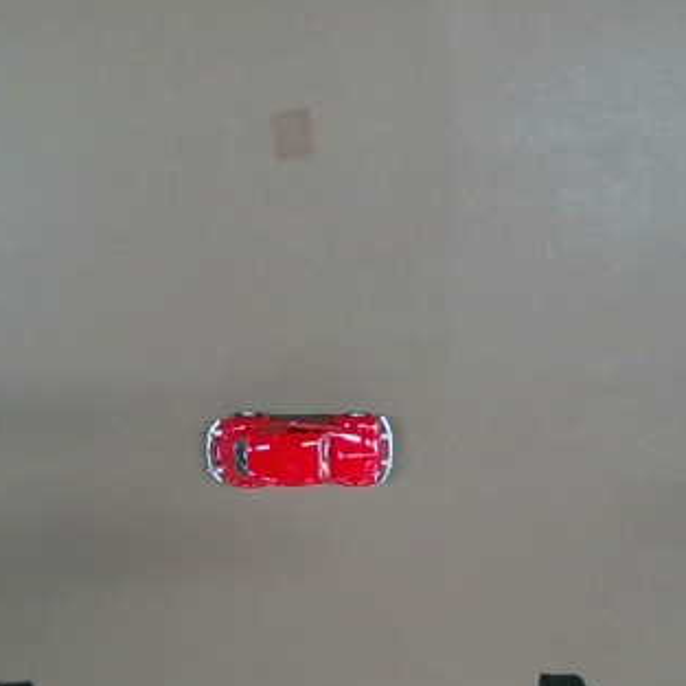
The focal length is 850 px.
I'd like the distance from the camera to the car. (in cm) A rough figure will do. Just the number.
52
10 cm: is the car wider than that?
No.
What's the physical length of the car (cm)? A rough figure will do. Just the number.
12
